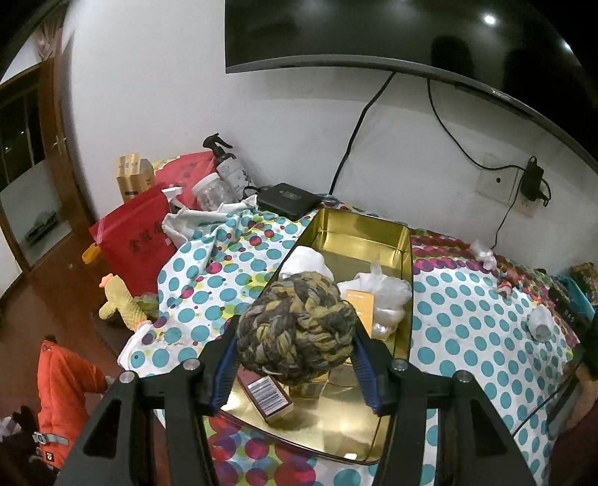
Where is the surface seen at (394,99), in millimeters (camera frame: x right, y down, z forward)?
(183, -291, 317)

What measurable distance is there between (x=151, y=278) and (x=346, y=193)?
43.2 cm

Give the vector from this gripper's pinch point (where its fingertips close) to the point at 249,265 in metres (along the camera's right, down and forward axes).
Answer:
(-0.068, -0.024, 0.211)

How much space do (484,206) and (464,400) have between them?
470 mm

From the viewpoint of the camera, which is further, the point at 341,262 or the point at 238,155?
the point at 238,155

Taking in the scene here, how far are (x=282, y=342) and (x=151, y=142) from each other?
86.2 cm

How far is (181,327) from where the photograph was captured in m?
0.25

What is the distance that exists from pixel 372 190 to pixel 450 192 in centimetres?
16.7

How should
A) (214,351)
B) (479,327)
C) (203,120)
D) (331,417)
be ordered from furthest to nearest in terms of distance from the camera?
(203,120), (479,327), (331,417), (214,351)

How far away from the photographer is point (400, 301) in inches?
8.49

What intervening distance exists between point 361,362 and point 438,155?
426 mm

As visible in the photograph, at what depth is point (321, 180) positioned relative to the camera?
487mm

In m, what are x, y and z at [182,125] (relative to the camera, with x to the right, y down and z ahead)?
(-0.332, -0.391, 0.536)

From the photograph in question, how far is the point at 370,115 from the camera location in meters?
0.36

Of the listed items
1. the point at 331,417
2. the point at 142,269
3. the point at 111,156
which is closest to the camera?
the point at 331,417

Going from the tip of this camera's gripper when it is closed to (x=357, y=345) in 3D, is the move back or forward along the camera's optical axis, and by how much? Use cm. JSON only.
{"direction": "back", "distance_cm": 3.9}

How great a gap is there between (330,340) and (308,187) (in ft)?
1.53

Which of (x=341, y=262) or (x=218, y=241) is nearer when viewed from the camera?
(x=341, y=262)

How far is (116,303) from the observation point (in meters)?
0.38

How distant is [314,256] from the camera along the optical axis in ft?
0.87

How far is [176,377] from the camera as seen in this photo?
0.06 meters

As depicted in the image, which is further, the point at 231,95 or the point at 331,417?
the point at 231,95

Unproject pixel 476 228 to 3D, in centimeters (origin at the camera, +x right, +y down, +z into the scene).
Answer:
(39.0, -6.3, 37.5)

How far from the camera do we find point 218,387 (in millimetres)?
67

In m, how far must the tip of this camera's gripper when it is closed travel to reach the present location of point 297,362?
0.05

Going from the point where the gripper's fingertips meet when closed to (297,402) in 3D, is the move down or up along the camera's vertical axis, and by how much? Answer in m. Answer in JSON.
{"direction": "down", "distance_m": 0.103}

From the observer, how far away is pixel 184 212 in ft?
1.27
